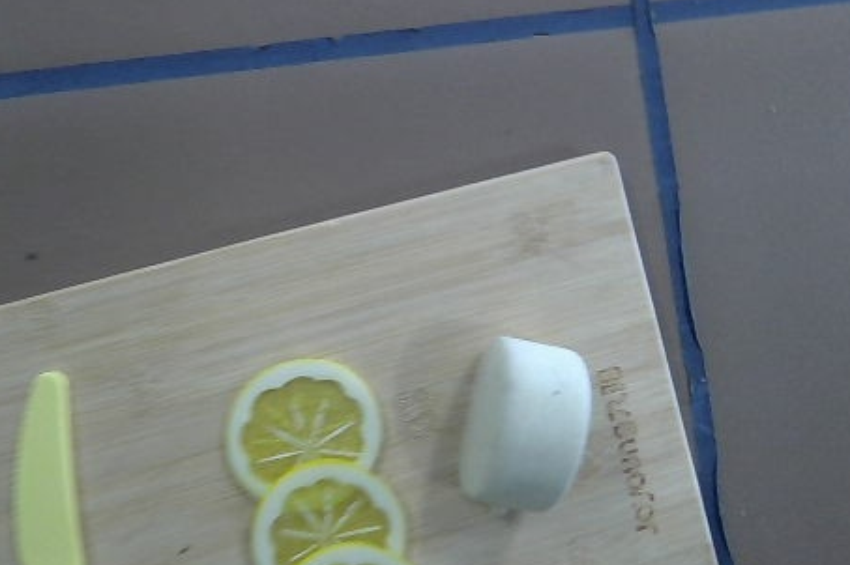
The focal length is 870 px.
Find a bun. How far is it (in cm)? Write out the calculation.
Pixel: (527, 421)
Edge pixels: (510, 510), (543, 345)
Size in the image = √((543 − 510)² + (510 − 345)²) = 168 px
True size ≈ 6.2 cm
Depth = focal length × true size ÷ size in the image = 870 × 6.2 ÷ 168 = 32.1 cm
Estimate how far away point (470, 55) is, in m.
0.365
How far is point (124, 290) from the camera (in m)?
0.331
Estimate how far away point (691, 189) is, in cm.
37.6
